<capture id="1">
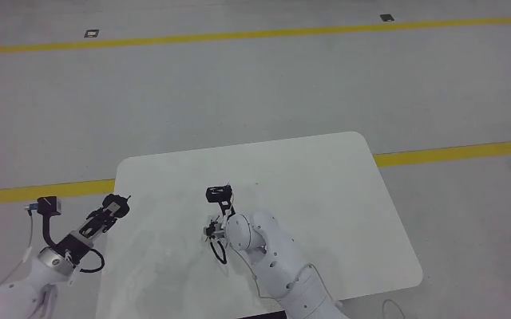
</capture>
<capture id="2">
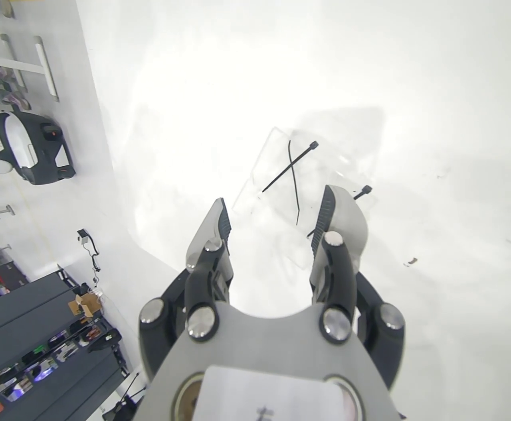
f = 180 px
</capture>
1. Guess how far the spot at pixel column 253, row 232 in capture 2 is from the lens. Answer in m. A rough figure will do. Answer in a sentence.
The spot at pixel column 253, row 232 in capture 2 sits about 0.23 m away.
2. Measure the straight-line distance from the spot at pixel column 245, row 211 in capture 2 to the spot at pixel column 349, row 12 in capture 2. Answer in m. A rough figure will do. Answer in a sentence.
It's about 0.20 m.
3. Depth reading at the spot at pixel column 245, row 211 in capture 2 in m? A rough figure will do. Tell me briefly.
Roughly 0.23 m from the viewpoint.
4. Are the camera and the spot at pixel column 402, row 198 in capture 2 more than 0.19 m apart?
nope
